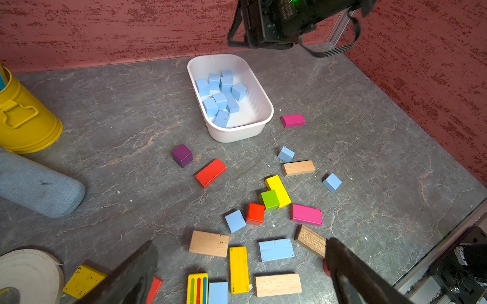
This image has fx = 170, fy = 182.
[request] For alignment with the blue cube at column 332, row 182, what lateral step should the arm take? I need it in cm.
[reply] Close to 20.6 centimeters right.
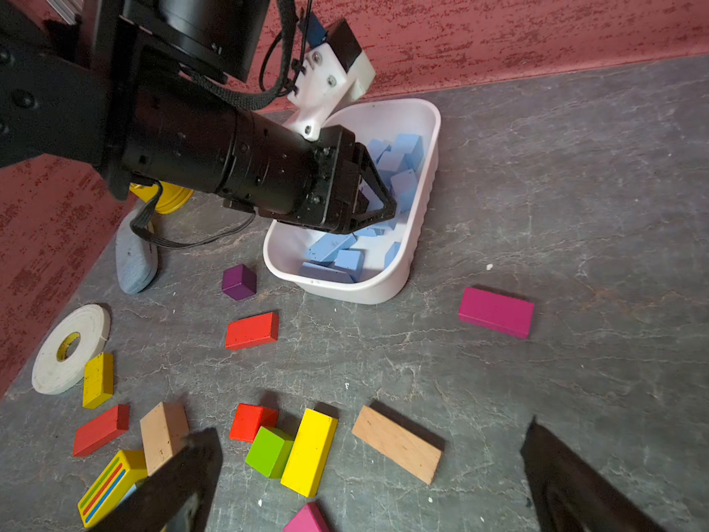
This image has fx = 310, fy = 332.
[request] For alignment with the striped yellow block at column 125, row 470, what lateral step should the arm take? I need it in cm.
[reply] Close to 24.4 centimeters left.
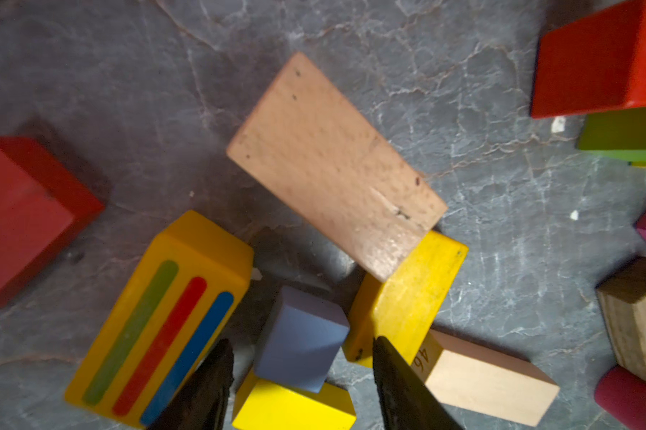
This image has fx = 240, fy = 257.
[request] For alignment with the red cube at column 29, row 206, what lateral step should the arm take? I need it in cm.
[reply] Close to 7.9 centimeters left.
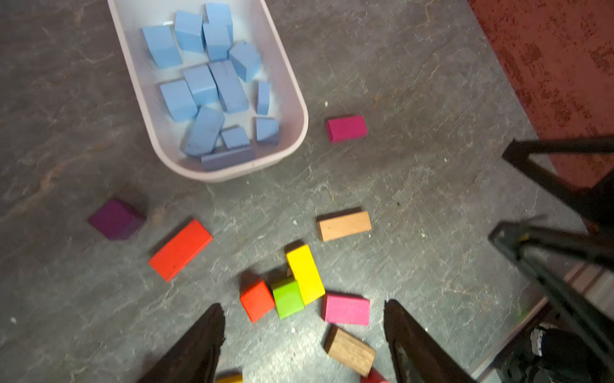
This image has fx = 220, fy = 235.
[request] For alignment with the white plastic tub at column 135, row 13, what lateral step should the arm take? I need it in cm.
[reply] Close to 19.6 centimeters left.
